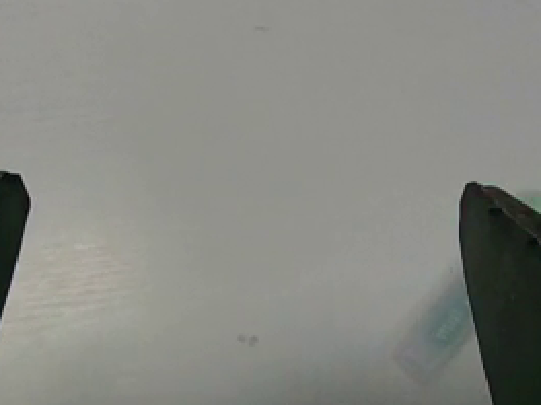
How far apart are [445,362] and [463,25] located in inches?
7.19

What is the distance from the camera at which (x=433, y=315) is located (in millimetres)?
414

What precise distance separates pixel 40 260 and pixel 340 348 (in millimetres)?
150

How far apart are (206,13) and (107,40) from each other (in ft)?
0.176

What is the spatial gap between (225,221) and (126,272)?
54 mm

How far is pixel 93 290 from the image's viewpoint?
1.268ft

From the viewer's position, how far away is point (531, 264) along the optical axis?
11.0cm

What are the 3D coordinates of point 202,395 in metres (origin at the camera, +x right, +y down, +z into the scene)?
(-0.032, 0.089, 0.388)

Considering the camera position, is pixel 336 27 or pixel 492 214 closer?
pixel 492 214

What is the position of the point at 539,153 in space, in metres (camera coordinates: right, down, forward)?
(0.147, -0.027, 0.441)

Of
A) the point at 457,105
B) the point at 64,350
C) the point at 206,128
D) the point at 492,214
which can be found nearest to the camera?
the point at 492,214

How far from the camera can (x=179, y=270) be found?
39.5 cm

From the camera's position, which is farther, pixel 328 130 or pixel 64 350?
pixel 328 130

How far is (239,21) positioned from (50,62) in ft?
0.329

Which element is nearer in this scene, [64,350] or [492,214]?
[492,214]

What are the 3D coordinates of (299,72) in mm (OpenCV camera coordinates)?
(15, -69, 424)

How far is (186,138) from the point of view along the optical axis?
407 millimetres

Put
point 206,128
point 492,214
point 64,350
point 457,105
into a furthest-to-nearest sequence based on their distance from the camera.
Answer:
point 457,105, point 206,128, point 64,350, point 492,214

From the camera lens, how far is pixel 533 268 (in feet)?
0.359

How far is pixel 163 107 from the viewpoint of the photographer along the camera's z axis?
0.408m

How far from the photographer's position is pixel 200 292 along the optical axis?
1.297 ft

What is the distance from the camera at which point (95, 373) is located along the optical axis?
38.1 centimetres

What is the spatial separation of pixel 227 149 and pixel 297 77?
55 mm
